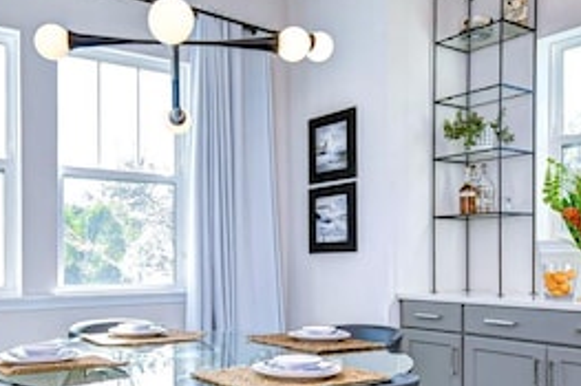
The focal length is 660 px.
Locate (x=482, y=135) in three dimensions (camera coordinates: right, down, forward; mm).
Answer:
(1092, -322, 4008)

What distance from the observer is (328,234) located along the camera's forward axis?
4.25 metres

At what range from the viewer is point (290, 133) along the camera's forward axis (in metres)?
4.61

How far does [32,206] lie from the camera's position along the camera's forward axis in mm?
3420

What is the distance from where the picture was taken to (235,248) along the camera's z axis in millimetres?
4156

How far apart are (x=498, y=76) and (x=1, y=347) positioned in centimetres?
319

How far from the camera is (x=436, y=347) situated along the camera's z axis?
363 cm

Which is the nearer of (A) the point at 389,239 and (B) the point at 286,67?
(A) the point at 389,239

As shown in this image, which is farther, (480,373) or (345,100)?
(345,100)

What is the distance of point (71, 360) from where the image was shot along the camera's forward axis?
6.65ft

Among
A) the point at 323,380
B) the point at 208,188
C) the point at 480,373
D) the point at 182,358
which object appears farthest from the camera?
the point at 208,188

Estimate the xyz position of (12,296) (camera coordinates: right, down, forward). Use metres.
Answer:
(-1.49, 0.55, 3.33)

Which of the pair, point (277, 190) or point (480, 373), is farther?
point (277, 190)

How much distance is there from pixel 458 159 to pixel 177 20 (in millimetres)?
2484

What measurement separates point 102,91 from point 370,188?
5.57 feet

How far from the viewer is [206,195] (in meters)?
4.03

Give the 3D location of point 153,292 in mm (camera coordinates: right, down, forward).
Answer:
(-845, 611, 3912)

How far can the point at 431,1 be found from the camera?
413cm

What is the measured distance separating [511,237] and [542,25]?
1.19 metres

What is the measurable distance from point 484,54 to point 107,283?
104 inches

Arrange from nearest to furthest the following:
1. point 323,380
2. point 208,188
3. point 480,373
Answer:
point 323,380
point 480,373
point 208,188

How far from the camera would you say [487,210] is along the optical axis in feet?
12.9

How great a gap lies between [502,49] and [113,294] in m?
2.68
